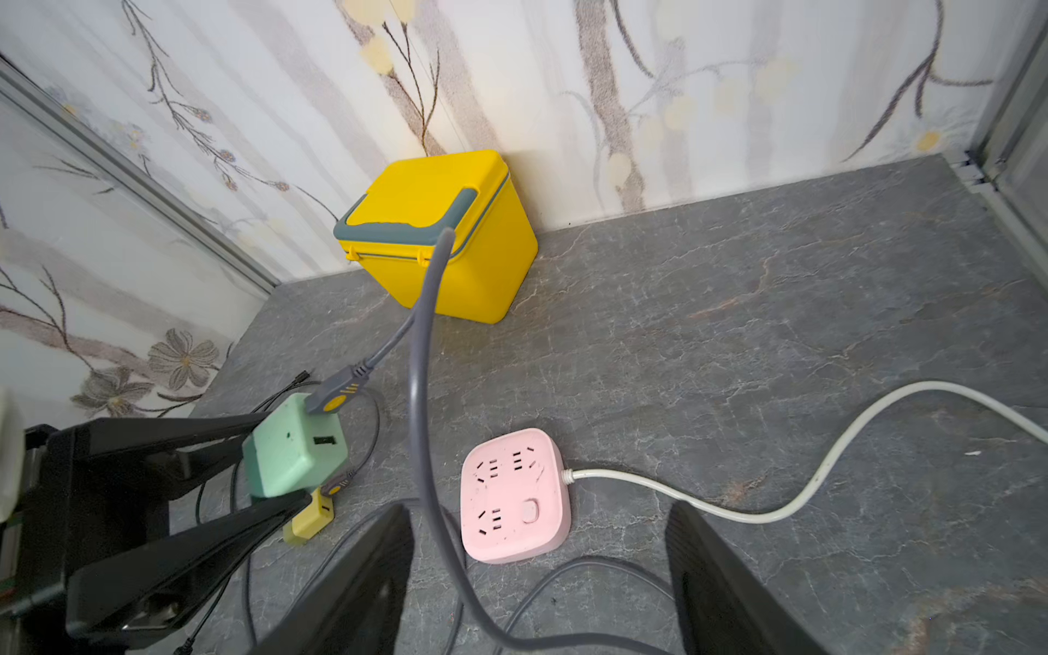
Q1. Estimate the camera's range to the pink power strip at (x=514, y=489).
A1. about 33.1 cm

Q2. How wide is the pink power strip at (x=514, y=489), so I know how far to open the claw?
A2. about 10.1 cm

